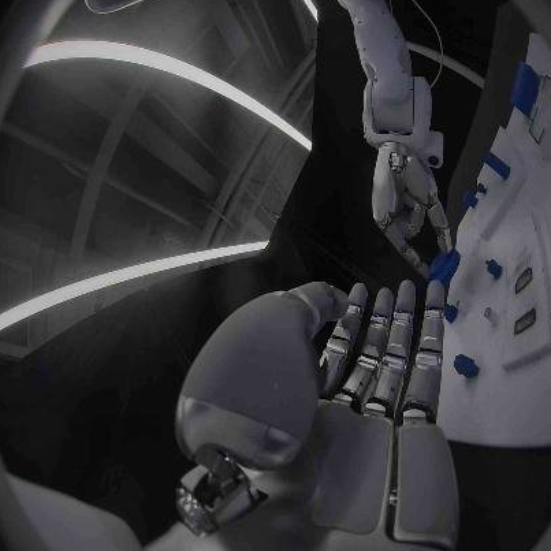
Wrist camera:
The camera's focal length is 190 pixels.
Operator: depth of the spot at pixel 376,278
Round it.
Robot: 1.1 m from the camera.
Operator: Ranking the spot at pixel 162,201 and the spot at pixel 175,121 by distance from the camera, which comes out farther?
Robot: The spot at pixel 162,201 lies farther out.
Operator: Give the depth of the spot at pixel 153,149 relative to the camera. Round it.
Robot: Approximately 1.6 m.
